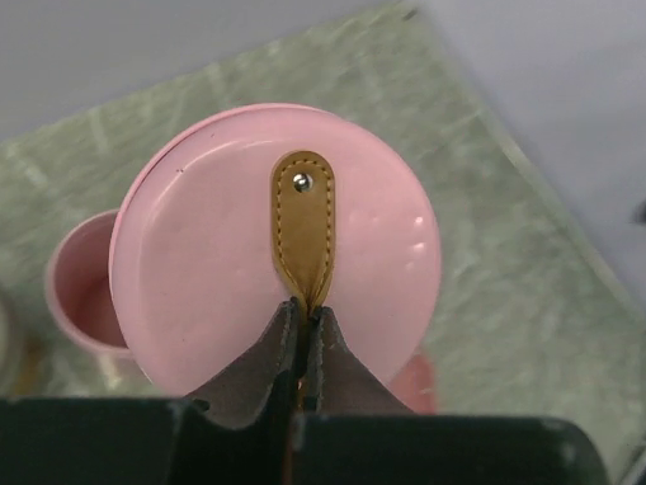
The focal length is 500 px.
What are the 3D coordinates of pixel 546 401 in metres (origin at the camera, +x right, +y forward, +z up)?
(0.275, 0.599, -0.196)

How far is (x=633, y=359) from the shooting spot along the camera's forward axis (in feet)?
2.20

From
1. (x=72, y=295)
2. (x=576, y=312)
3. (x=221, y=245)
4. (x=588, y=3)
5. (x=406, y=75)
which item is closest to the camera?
(x=221, y=245)

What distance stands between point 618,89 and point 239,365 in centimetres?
69.7

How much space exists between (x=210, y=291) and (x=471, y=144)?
2.074 feet

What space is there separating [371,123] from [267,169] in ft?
1.77

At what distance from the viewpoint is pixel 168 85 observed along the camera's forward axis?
58.1 centimetres

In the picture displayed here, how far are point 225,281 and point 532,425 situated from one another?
12.4cm

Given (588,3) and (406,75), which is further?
(406,75)

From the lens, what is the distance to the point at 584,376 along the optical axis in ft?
2.08

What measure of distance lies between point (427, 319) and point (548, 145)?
66.8 cm

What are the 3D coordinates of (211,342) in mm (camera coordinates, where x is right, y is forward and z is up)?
(-34, 153, -31)

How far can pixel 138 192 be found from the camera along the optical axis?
0.14m

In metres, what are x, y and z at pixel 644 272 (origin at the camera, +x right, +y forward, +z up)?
(0.473, 0.716, -0.044)

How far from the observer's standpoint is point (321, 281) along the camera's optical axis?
15.0cm

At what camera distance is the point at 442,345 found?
0.58m

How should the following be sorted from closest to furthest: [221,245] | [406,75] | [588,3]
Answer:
[221,245], [588,3], [406,75]

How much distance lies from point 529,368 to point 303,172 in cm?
56.0

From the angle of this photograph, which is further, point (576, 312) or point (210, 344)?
point (576, 312)

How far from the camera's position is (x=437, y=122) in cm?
70.3

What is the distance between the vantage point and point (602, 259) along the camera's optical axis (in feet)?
2.38

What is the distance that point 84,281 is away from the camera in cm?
38.5

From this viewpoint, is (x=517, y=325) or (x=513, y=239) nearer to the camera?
(x=517, y=325)
